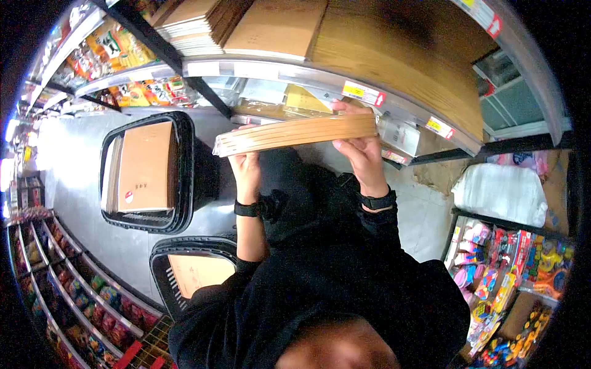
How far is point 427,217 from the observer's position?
3.285 feet

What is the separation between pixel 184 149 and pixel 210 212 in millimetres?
533

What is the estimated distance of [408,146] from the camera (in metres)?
0.752

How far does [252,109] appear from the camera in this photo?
2.515 feet

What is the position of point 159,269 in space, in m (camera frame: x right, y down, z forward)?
(-0.497, 0.281, 0.552)

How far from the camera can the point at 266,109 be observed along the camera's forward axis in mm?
769

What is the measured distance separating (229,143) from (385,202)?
262mm

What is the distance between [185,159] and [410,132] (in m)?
0.931

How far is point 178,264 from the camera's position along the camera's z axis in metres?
0.551

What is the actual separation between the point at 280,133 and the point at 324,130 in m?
0.050

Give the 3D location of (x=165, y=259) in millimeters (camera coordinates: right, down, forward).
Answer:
(-459, 235, 559)

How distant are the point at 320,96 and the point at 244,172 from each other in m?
0.522

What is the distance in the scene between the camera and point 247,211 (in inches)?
13.44

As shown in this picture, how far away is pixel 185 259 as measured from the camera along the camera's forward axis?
54.7 cm

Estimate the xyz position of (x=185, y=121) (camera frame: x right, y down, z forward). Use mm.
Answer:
(-321, -224, 484)

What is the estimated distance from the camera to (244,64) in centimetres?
34.7

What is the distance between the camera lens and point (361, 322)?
42.3 centimetres
